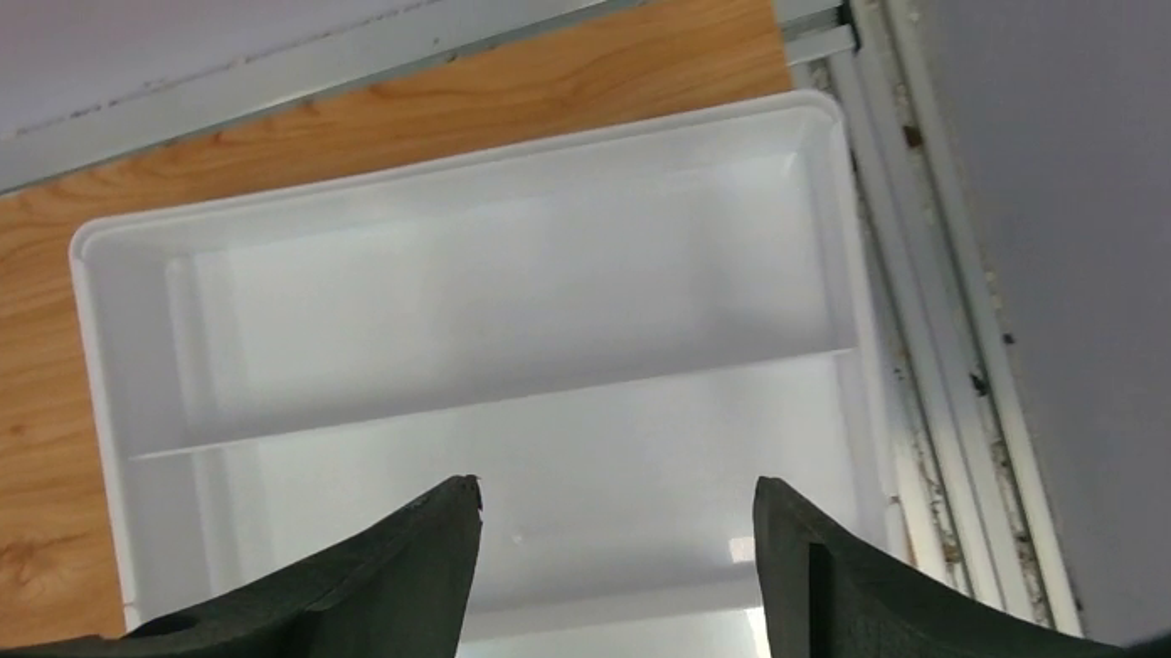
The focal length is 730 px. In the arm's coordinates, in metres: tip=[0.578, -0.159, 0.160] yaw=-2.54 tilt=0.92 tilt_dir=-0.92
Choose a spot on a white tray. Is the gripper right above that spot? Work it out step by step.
White tray: at (557, 315)
Spot straight below the gripper: (649, 468)
Error right in the picture ≈ -0.036 m
Error up in the picture ≈ 0.059 m
Picture right, in the arm's axes = (cos(yaw), sin(yaw)) = (cos(-2.54), sin(-2.54)) = (-0.824, -0.566)
Picture up, in the arm's axes = (-sin(yaw), cos(yaw)) = (0.566, -0.824)
Move = error right × picture right + error up × picture up = -0.036 × (-0.824, -0.566) + 0.059 × (0.566, -0.824) = (0.063, -0.028) m
Target = tip + move = (0.578, -0.159) + (0.063, -0.028) = (0.641, -0.187) m
Distance to move = √(0.063² + (-0.028)²) = 0.069 m
Lined up (within 0.02 m)? 0.069 ≥ 0.02, so no
